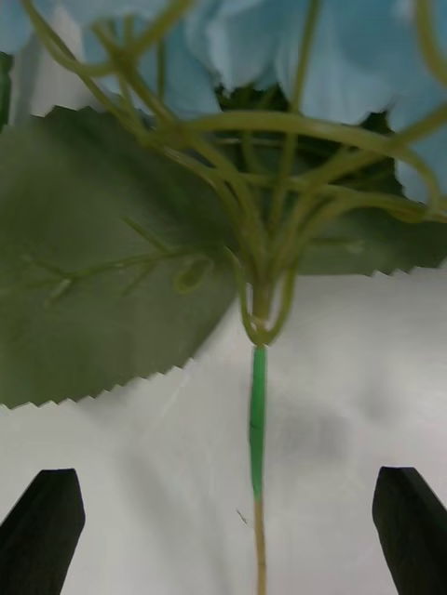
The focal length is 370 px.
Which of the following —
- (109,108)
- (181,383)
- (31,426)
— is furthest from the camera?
(31,426)

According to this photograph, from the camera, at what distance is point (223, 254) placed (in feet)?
0.37

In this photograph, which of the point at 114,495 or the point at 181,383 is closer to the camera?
the point at 181,383

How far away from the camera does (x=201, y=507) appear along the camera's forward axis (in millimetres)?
142

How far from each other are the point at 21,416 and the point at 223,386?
8.8 centimetres

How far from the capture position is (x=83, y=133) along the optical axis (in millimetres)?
108

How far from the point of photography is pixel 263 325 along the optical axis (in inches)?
4.60

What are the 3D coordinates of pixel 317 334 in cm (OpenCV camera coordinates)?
(3.1, 1.1, 11.4)

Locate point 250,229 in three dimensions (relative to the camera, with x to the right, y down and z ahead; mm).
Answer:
(9, -20, 106)

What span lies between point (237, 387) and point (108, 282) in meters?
0.06

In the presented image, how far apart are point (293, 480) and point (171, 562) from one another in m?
0.07

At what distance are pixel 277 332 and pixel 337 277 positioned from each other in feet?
0.08

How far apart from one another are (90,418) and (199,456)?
4.5 centimetres

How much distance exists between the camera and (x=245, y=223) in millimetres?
106

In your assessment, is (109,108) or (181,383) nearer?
(109,108)

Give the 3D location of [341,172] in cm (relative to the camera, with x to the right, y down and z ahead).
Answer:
(3.2, -3.4, 9.7)

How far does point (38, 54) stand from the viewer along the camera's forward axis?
110 millimetres

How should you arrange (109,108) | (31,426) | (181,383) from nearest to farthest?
1. (109,108)
2. (181,383)
3. (31,426)

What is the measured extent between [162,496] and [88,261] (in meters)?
0.10

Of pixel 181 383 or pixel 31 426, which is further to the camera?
pixel 31 426

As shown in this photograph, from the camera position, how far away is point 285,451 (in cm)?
12.8

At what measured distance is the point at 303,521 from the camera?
134mm

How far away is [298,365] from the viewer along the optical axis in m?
0.12
